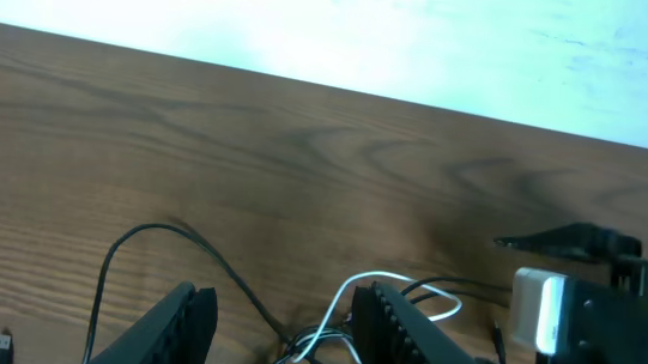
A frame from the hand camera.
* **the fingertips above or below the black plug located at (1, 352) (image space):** Above.
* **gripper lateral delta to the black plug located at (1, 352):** 246 millimetres left.
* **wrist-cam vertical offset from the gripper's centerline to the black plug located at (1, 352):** 219 millimetres down.
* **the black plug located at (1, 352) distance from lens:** 334 millimetres.
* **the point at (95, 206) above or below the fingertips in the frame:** Above.
